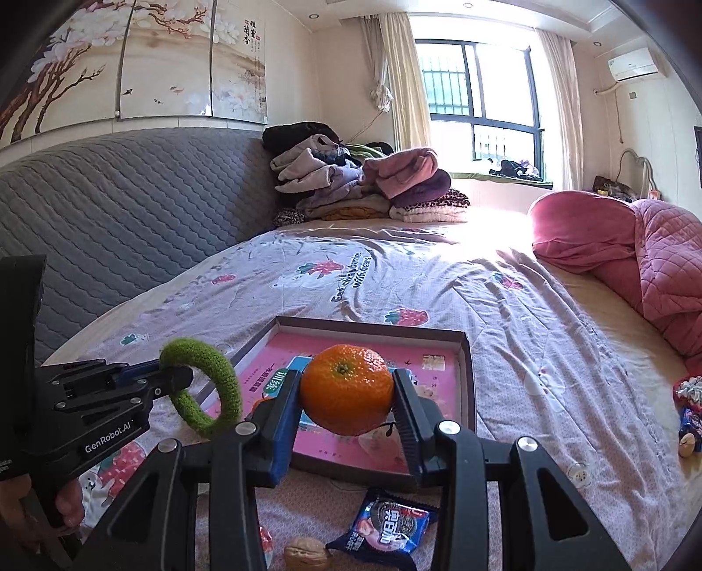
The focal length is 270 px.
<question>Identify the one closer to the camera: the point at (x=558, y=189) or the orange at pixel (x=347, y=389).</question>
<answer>the orange at pixel (x=347, y=389)</answer>
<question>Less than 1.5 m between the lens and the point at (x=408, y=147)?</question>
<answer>no</answer>
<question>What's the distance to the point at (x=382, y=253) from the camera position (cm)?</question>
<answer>72.5 cm</answer>
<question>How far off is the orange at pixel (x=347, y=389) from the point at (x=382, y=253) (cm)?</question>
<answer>65.7 cm</answer>
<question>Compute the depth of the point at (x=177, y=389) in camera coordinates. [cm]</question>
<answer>15.8 cm</answer>
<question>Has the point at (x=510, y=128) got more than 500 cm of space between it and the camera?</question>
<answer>no</answer>
